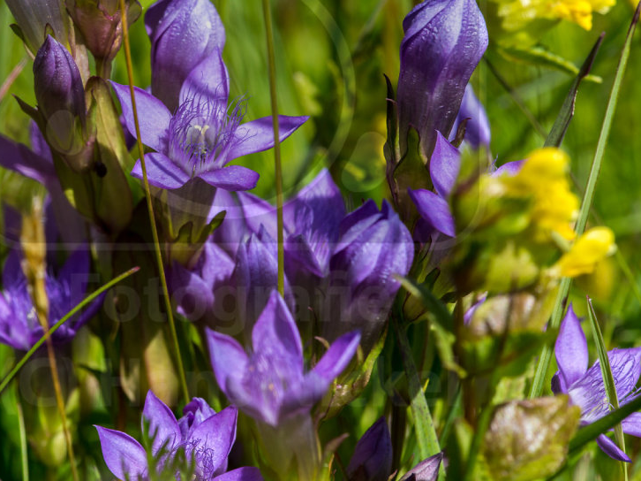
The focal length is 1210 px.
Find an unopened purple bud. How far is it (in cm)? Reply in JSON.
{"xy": [438, 63], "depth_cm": 14.3}
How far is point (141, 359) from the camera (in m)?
0.156
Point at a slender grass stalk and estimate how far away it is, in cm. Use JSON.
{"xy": [141, 145], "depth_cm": 14.1}
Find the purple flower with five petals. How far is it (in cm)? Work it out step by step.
Position in the image: (199, 131)
Opposite edges: (127, 121), (292, 133)
Apparent size = √((292 - 127)² + (133 - 121)²) = 165 px
Actual size ≈ 2.1 cm
Distance = focal length × actual size / apparent size = 1210 × 2.1 / 165 = 15.4 cm
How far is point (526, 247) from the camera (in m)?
0.121
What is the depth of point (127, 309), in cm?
15.6
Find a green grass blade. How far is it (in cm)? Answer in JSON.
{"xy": [584, 202], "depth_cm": 14.8}
